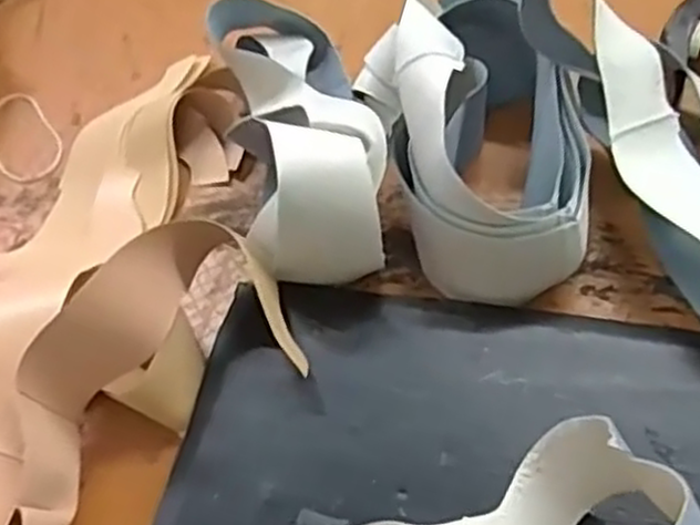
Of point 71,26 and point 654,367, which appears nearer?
point 654,367

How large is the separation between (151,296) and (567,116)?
0.261m

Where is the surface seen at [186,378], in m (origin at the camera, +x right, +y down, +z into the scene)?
(-0.089, 0.065, 0.449)

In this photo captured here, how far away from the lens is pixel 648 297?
0.467 meters

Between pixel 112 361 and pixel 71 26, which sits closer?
pixel 112 361

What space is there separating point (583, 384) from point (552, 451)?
0.178ft

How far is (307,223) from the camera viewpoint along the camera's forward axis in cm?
43.5

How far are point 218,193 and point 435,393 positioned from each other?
21.8 cm

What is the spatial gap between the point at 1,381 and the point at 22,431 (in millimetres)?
27

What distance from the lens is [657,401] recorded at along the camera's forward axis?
15.96 inches

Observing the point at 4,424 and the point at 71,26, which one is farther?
the point at 71,26

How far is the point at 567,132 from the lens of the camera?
47.2cm

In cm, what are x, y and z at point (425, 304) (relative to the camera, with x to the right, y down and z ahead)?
(4.4, 2.5, 46.4)

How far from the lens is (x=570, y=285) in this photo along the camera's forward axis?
18.78 inches

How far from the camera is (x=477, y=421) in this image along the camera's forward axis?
0.413 m

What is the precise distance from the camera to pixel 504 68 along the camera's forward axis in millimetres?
558

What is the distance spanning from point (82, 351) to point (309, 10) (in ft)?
1.128

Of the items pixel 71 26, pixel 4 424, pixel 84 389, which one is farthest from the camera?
pixel 71 26

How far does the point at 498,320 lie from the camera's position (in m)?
0.452

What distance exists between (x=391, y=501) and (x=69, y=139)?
363mm

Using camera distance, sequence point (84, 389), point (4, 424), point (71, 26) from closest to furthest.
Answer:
point (4, 424) < point (84, 389) < point (71, 26)

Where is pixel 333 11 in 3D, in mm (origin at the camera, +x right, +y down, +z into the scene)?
(-10, -191, 650)

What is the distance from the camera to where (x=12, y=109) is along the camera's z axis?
626 millimetres
